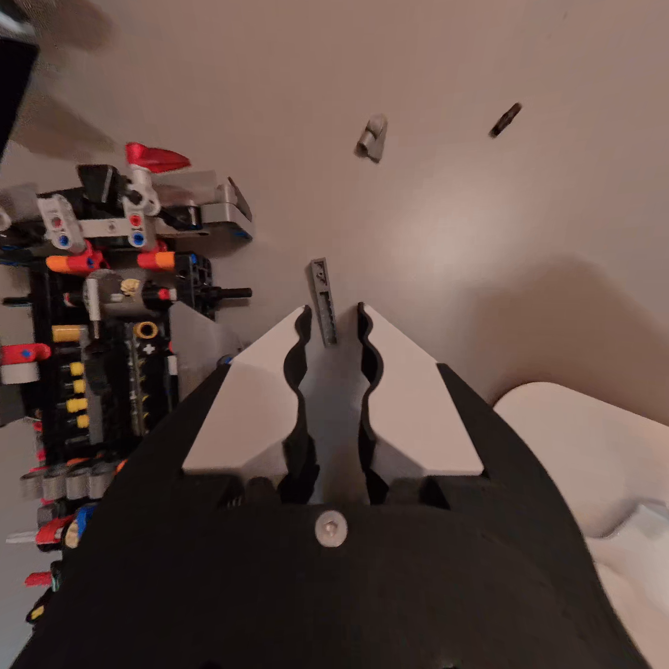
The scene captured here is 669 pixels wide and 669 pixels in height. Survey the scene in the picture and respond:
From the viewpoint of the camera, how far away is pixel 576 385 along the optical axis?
6.20 inches

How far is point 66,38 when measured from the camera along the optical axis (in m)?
0.149

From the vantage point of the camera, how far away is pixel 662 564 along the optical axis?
15.6 cm

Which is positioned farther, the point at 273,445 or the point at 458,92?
the point at 458,92

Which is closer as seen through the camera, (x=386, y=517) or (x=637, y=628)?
(x=386, y=517)

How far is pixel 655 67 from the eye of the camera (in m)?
0.148

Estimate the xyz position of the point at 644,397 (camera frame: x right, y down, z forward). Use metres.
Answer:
(0.174, 0.035, 0.157)

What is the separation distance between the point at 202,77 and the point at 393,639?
226mm

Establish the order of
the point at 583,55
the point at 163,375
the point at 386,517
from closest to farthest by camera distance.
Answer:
1. the point at 386,517
2. the point at 163,375
3. the point at 583,55

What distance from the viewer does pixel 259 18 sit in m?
0.149

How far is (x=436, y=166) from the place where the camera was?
152 millimetres

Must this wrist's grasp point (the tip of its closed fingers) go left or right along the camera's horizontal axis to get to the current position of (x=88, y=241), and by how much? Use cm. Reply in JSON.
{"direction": "left", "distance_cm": 11.6}

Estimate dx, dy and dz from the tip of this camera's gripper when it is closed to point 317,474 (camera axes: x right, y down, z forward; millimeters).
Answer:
(-10, 95, 9)

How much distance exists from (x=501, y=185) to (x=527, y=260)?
4.3 cm

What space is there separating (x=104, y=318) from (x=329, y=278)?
0.108 meters

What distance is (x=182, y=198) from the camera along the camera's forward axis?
4.83 inches

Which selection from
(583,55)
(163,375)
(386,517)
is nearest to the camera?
(386,517)

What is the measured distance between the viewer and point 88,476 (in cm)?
10.2

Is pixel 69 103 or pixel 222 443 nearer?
pixel 222 443

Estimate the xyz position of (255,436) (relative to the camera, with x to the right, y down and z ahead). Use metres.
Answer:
(-0.020, 0.025, 0.070)

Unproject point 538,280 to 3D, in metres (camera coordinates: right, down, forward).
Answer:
(0.112, -0.030, 0.155)

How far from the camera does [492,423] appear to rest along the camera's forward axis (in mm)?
74

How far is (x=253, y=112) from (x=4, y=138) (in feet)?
0.764

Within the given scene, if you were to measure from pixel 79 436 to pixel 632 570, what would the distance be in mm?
293

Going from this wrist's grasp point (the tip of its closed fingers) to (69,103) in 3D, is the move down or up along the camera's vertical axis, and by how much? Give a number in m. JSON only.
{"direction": "up", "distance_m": 0.109}

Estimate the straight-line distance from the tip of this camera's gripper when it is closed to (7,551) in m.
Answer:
0.239

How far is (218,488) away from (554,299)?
18.2 centimetres
